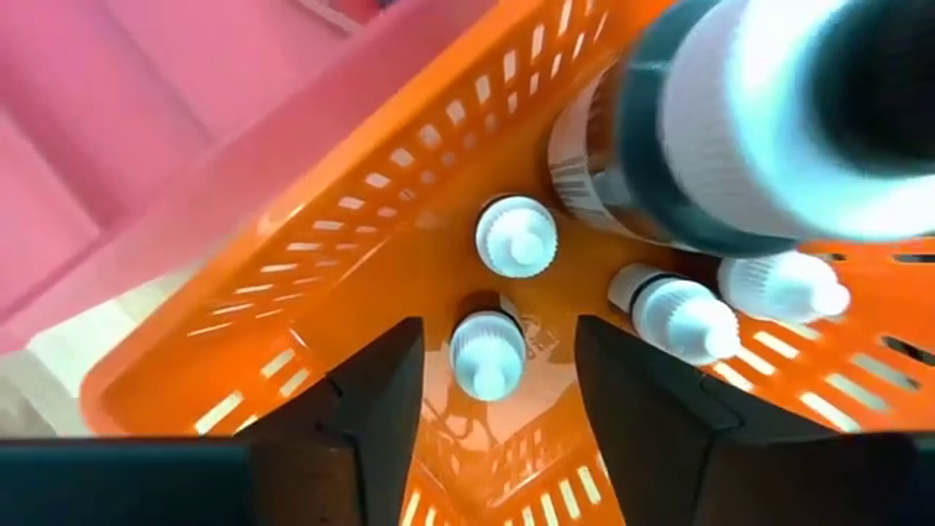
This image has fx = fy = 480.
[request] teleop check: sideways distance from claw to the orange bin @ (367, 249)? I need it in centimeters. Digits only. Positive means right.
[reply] -3.9
